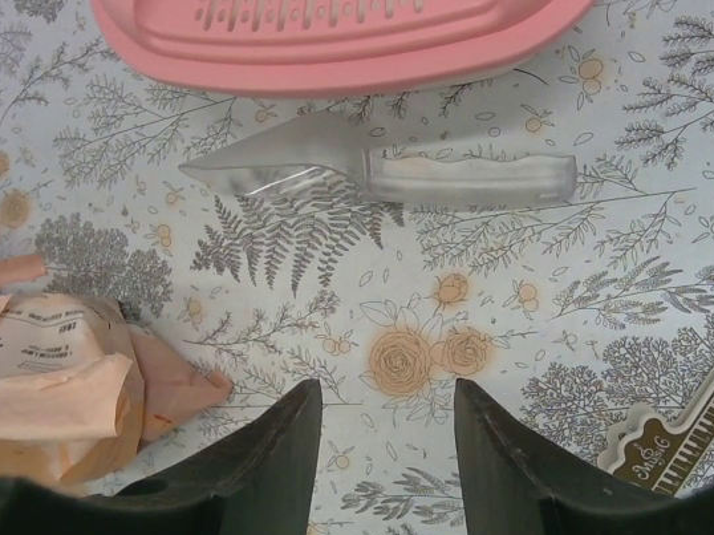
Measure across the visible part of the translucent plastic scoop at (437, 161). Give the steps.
Real size ≈ 19.9 cm
Endpoints: (215, 151), (575, 168)
Size in the image = sqrt((575 - 215)^2 + (168 - 151)^2) = 360 px
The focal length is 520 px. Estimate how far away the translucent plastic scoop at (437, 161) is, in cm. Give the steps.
Distance = focal length * real size / size in the image = 520 * 19.9 / 360 = 28.7 cm
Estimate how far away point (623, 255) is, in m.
0.292
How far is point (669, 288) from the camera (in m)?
0.287
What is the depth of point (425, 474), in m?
0.328
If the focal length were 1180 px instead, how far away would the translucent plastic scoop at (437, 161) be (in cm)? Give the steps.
Distance = focal length * real size / size in the image = 1180 * 19.9 / 360 = 65.2 cm
